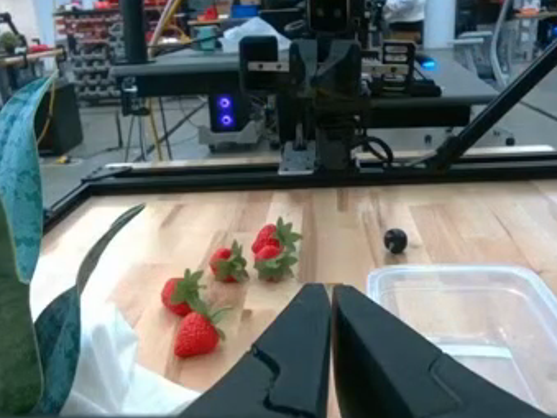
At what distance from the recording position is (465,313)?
0.445 metres

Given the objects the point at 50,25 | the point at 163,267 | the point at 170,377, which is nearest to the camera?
the point at 170,377

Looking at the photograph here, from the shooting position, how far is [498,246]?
1.872 ft

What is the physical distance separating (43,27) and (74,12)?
1.081 ft

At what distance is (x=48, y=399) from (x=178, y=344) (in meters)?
0.250

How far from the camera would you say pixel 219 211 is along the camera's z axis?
710mm

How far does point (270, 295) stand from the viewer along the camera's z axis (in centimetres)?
50.0

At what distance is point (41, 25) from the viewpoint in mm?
4672

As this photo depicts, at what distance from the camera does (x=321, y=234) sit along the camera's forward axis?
0.623 metres

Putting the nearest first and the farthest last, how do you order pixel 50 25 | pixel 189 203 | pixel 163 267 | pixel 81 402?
1. pixel 81 402
2. pixel 163 267
3. pixel 189 203
4. pixel 50 25

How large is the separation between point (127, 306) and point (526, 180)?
1.870 feet

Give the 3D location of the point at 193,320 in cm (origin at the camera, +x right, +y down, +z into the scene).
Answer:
(-6.8, 8.8, 42.3)

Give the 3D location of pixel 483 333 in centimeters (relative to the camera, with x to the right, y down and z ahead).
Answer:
(16.3, 9.9, 42.0)

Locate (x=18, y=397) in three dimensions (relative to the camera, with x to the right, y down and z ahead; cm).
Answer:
(-7.8, 5.7, 15.9)

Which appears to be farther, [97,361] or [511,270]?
[511,270]

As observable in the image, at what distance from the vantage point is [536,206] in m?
0.667

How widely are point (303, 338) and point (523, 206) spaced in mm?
665

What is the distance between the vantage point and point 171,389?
0.337 m

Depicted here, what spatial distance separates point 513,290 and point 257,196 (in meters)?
0.405

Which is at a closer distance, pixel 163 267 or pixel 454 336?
pixel 454 336

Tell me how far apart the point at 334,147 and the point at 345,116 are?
46 millimetres

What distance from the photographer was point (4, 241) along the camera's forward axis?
95 mm

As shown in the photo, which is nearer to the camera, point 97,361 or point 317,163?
point 97,361
